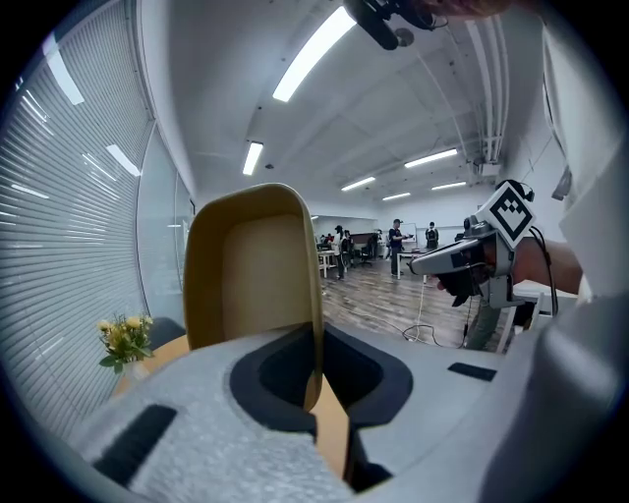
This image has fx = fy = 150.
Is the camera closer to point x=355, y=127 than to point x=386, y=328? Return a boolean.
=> false
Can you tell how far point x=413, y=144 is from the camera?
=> around 3.04 metres
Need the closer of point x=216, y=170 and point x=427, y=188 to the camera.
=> point x=216, y=170
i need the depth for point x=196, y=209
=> around 3.30 metres
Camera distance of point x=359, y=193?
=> around 6.09 metres
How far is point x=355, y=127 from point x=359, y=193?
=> around 3.51 metres
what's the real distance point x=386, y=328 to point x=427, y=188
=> around 6.06 metres
